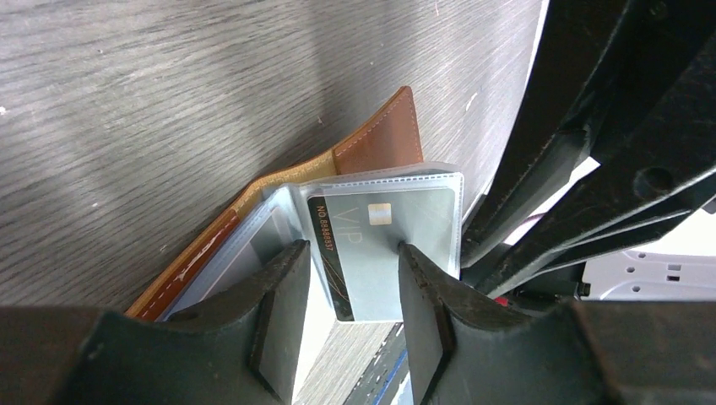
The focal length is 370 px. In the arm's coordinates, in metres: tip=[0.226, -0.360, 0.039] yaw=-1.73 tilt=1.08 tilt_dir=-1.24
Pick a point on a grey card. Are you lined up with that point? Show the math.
Grey card: at (371, 245)
Going straight down, the gripper lands at: (351, 248)
Error right in the picture ≈ 0.003 m
Error up in the picture ≈ 0.002 m
Picture right, in the arm's axes = (cos(yaw), sin(yaw)) = (cos(-1.73), sin(-1.73)) = (-0.159, -0.987)
Picture up, in the arm's axes = (-sin(yaw), cos(yaw)) = (0.987, -0.159)
Move = error right × picture right + error up × picture up = 0.003 × (-0.159, -0.987) + 0.002 × (0.987, -0.159) = (0.001, -0.003) m
Target = tip + move = (0.226, -0.360) + (0.001, -0.003) = (0.227, -0.363) m
Length of the move = √(0.001² + (-0.003)²) = 0.003 m
Lined up (within 0.02 m)? 0.003 < 0.02, so yes
